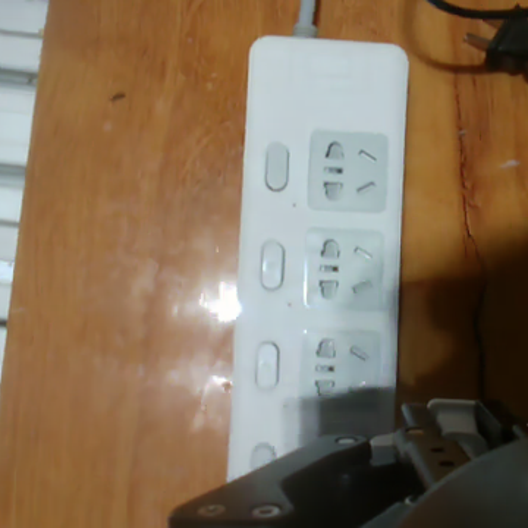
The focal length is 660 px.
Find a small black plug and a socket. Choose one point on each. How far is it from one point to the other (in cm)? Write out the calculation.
Small black plug: at (524, 52), depth ≈ 30.2 cm
Socket: at (348, 173), depth ≈ 28.5 cm
Offset in the image plane ≈ 9.9 cm
Depth offset = 30.2 - 28.5 = 1.7 cm
Distance = √(offset in the image plane² + depth offset²) = √(9.9² + 1.7²) = 10.0 cm
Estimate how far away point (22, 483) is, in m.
0.304
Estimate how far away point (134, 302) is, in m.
0.311
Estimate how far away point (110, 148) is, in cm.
31.5
